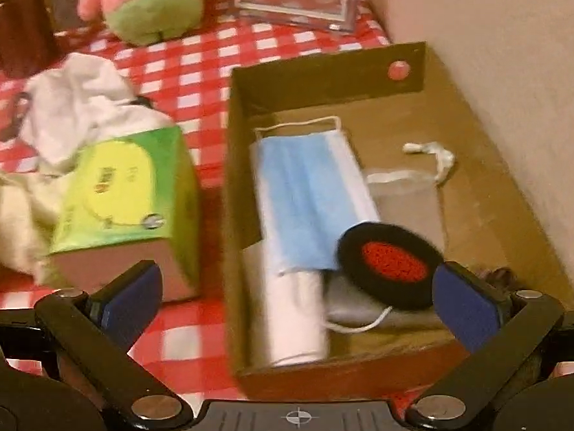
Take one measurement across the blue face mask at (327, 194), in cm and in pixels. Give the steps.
True size ≈ 9.2 cm
Opposite edges: (259, 204), (367, 189)
Size in pixels = √((367 − 259)² + (204 − 189)²) = 109 px
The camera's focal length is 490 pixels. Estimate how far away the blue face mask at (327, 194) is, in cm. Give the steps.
Distance = focal length × true size ÷ size in pixels = 490 × 9.2 ÷ 109 = 41.4 cm
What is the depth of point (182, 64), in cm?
65.9
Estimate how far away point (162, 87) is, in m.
0.621
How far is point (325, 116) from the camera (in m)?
0.523
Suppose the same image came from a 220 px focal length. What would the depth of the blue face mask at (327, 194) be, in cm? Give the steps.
Distance = focal length × true size ÷ size in pixels = 220 × 9.2 ÷ 109 = 18.6 cm
